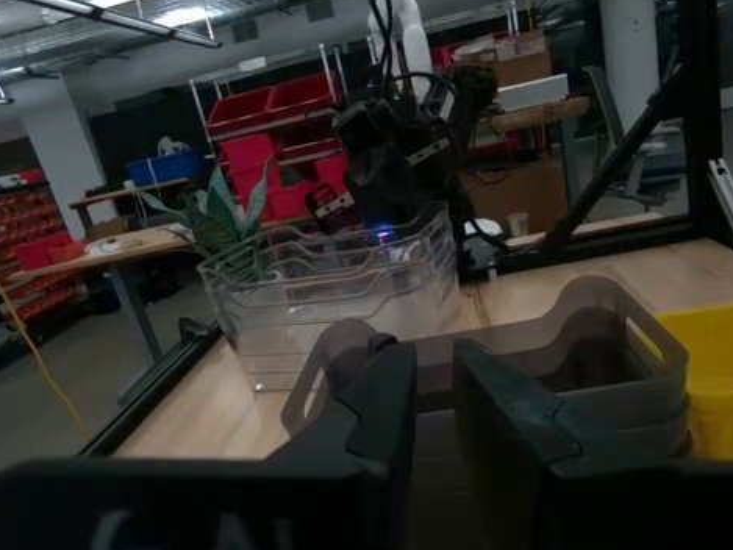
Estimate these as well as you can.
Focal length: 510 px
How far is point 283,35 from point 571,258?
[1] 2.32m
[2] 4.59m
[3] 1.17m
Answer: 2
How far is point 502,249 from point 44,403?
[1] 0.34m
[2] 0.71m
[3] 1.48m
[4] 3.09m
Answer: 4
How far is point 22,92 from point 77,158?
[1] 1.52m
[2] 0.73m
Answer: 2
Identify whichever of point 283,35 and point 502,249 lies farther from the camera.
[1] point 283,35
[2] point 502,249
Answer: 1
